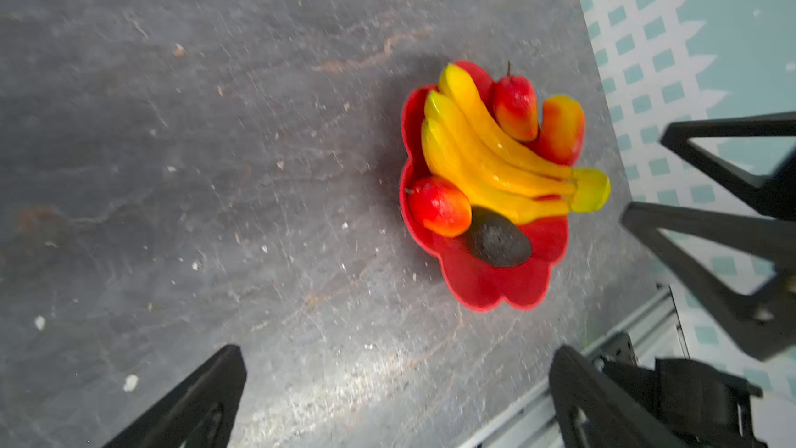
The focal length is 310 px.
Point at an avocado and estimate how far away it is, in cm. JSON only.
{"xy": [498, 243], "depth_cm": 31.1}
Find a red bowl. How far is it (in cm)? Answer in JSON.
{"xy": [482, 285], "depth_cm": 31.7}
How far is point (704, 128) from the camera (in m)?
0.199
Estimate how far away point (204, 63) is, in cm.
25.1
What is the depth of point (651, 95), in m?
0.605
